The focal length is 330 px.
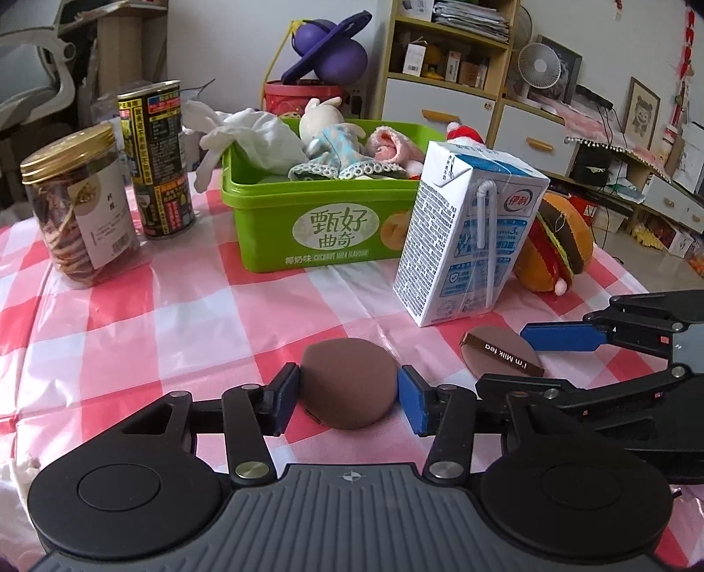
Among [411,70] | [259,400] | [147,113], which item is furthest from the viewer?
[411,70]

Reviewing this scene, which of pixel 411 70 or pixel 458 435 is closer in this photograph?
pixel 458 435

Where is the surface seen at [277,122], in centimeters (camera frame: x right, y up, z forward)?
(-6.1, 14.5, 24.1)

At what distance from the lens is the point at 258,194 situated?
0.178 meters

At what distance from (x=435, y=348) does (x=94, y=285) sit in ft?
0.816

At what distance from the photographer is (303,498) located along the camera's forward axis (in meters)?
0.052

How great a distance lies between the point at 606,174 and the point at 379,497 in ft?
4.788

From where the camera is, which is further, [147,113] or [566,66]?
[566,66]

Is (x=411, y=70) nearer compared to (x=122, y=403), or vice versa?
(x=122, y=403)

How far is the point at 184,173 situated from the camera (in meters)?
0.236

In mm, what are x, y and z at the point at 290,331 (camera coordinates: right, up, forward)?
(-35, -19, 188)

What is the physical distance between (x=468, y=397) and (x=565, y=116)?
1303mm

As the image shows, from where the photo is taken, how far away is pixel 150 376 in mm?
152

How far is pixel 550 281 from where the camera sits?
0.210 meters

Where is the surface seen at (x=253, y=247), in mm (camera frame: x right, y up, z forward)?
(-63, 33, 207)

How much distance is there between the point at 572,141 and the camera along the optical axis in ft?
2.962

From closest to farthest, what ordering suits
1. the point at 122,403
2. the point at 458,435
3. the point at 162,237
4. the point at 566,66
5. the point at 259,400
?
the point at 458,435 < the point at 259,400 < the point at 122,403 < the point at 162,237 < the point at 566,66

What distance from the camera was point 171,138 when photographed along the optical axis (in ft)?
0.669

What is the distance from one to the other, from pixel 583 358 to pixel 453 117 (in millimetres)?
930

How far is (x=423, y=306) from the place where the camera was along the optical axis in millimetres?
193

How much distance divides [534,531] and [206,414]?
9.3 cm

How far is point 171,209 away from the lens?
0.237 m

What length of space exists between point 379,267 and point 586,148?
1.223m
